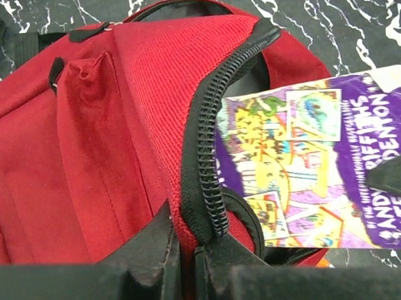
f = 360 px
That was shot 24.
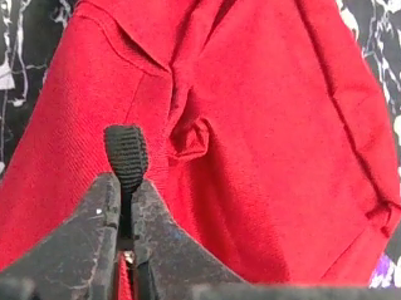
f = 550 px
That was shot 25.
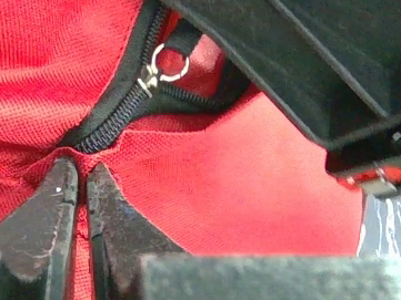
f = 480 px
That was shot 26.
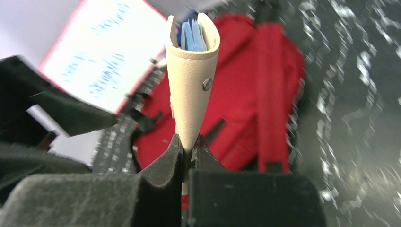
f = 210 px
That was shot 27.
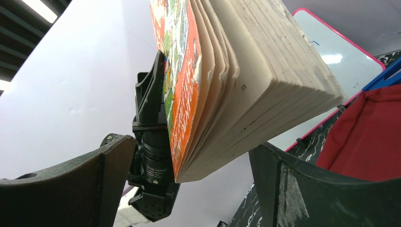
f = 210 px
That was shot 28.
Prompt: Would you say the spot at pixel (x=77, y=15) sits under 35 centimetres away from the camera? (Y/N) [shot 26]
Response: Y

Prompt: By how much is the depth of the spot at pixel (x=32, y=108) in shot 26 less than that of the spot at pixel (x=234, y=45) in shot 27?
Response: 27.9 centimetres

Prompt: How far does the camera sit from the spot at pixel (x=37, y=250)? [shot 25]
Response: About 9.0 centimetres

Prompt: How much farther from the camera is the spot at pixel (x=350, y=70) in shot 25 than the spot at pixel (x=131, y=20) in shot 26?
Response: 19.9 centimetres

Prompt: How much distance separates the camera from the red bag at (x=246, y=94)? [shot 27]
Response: About 34.4 centimetres

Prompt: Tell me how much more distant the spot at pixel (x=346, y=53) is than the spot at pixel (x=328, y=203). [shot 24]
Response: About 19.3 centimetres

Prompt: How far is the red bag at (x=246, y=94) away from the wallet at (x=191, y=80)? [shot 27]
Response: About 26.5 centimetres

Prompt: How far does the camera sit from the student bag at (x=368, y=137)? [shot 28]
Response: About 39.9 centimetres

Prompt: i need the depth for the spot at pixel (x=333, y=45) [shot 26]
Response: About 14.2 centimetres

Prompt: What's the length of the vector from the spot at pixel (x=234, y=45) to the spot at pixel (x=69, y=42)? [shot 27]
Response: About 58.3 centimetres

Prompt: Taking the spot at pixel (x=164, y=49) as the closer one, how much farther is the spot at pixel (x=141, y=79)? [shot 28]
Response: About 14.0 centimetres

